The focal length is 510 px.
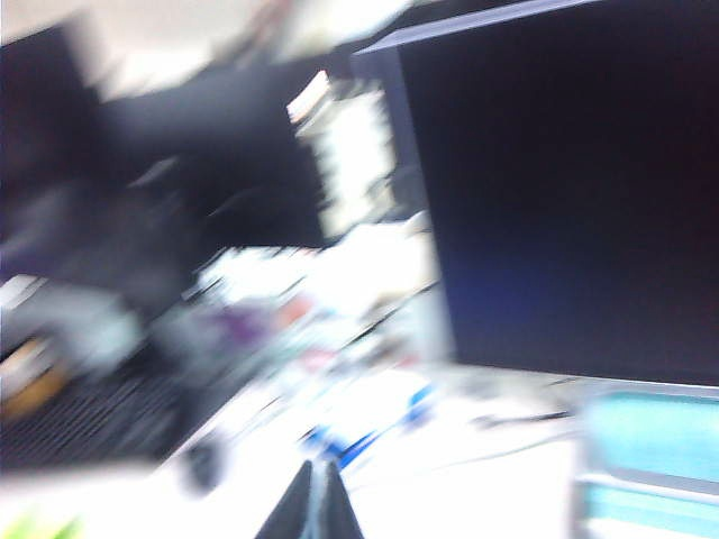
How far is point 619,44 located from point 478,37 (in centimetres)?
9.4

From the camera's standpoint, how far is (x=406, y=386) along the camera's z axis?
73.7 centimetres

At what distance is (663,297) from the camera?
401 millimetres

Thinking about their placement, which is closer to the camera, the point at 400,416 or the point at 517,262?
the point at 517,262

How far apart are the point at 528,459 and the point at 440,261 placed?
310mm

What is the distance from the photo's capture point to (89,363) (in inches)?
39.75

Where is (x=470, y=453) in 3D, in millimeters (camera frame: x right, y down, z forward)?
(131, 233, 645)

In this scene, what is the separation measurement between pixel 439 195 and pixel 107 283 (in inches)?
22.47

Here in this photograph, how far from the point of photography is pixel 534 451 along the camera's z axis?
62.8cm

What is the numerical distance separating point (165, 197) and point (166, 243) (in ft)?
0.233

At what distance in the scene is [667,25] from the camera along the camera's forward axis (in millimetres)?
324

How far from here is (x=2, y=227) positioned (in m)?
0.714

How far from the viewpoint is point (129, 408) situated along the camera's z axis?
2.612ft

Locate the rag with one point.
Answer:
(39,529)

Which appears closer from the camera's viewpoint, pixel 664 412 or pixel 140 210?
pixel 664 412

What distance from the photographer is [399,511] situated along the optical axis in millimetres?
588

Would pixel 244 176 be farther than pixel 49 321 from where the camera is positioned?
No

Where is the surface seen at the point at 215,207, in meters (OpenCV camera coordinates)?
(-0.245, -0.099, 0.833)
